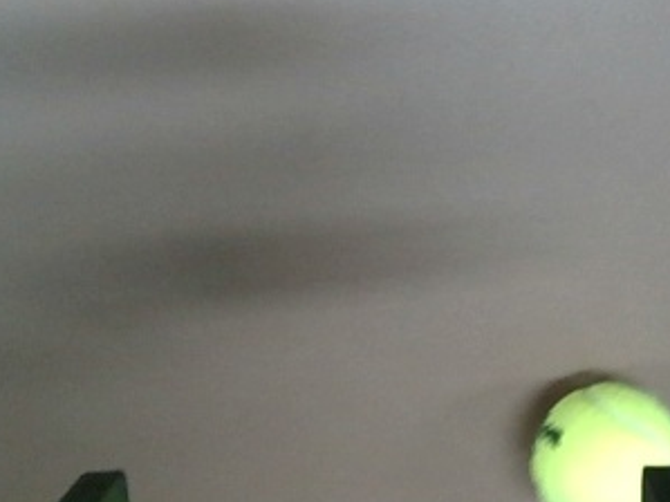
Calculate the distance from the surface at column 245, row 487 to the surface at column 644, row 415. Answer in mm. Tell me briefly.
About 188mm apart.
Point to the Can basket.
I'd need a view that shows the Can basket, and this one doesn't.
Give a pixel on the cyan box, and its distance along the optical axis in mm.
This photo doesn't show any cyan box.
At which pixel can you see a loose ball, and how far away, in mm?
column 608, row 460, 366mm
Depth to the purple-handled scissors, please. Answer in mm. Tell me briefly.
I don't see any purple-handled scissors in this image.
